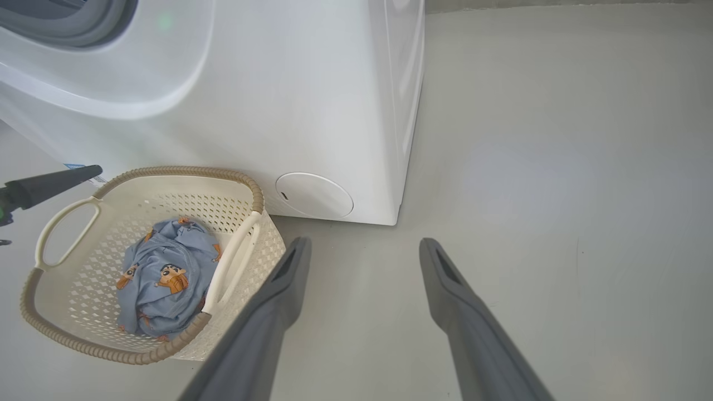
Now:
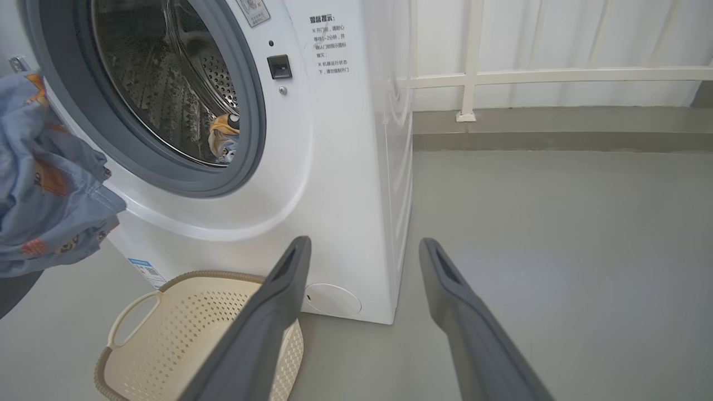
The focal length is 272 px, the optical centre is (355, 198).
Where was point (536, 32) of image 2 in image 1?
out of view
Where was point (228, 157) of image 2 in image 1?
out of view
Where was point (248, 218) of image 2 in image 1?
[167, 78]
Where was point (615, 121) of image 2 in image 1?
out of view
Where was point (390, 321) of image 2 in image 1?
[392, 221]
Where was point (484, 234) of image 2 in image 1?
[518, 112]
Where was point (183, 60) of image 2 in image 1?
out of view
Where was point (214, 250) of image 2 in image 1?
[144, 138]
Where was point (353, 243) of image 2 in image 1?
[330, 102]
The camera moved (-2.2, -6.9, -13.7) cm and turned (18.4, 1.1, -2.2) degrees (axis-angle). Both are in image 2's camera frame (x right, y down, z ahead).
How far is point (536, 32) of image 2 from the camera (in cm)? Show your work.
In image 1: out of view, so can't triangulate
Depth by eye ~ 80.4 cm
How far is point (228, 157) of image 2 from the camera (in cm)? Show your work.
In image 1: out of view, so can't triangulate
Depth by eye ~ 47.2 cm
